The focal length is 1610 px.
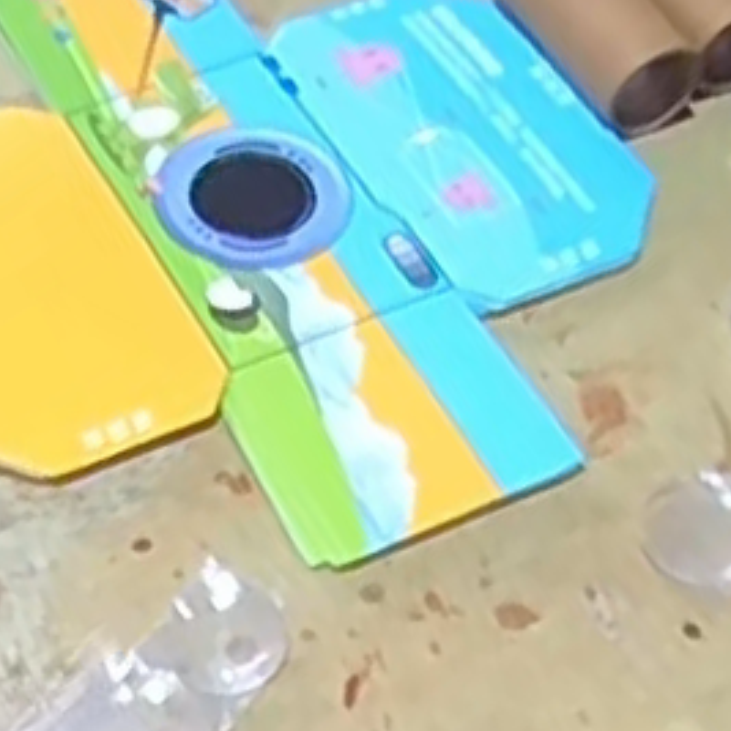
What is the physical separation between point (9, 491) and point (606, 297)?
0.176 metres

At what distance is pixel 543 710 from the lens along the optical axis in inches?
14.91

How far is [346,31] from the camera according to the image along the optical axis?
0.518m

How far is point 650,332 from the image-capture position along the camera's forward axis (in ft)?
1.501

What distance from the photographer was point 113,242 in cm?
45.0

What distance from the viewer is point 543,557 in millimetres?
408

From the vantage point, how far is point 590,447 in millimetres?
432

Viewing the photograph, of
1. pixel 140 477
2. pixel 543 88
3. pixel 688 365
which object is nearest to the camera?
pixel 140 477

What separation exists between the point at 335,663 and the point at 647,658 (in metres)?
0.075

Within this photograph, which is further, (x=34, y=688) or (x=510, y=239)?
(x=510, y=239)

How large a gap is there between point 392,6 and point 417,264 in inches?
4.29

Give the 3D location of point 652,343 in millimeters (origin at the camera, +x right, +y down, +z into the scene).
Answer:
(78, -5, 455)

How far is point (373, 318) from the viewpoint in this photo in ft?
1.452

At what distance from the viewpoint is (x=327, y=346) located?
1.426 ft

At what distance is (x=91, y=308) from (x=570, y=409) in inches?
5.19

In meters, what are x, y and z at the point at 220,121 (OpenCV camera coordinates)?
(-0.044, -0.073, 0.486)

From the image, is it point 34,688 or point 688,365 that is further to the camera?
point 688,365

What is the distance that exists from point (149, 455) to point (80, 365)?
0.033m

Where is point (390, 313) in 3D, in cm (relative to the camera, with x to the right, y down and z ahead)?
(0.6, -1.4, 44.6)

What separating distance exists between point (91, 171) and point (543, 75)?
14.2 centimetres

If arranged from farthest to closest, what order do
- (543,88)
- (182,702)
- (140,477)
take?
(543,88), (140,477), (182,702)

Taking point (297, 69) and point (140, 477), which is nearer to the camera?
point (140, 477)

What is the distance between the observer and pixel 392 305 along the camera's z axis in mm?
448
